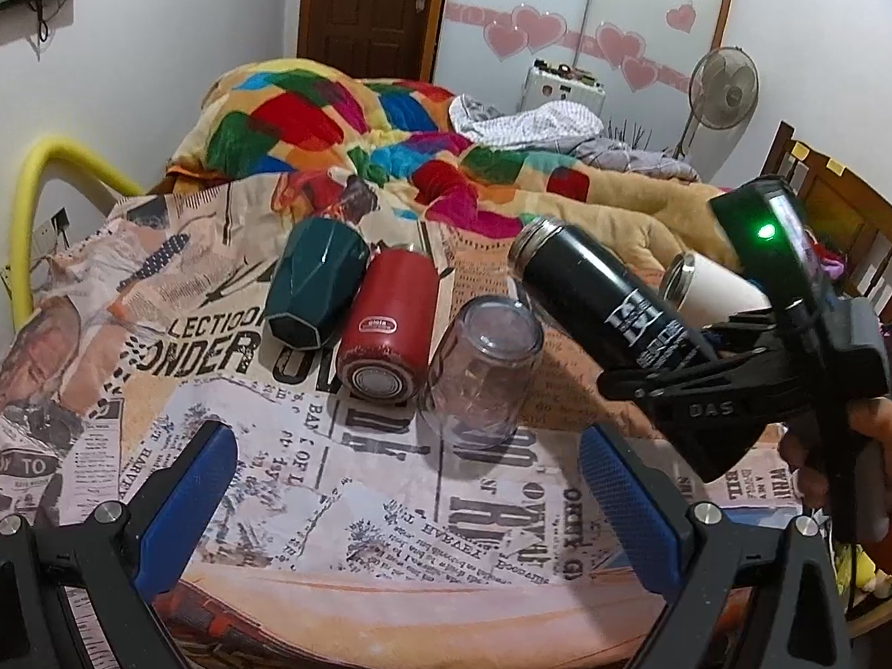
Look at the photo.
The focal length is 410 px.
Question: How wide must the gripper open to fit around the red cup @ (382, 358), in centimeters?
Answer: 5.6 centimeters

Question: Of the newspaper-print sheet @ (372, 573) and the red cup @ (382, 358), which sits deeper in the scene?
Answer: the red cup

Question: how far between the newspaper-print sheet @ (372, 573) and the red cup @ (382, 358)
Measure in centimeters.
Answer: 12.6 centimeters

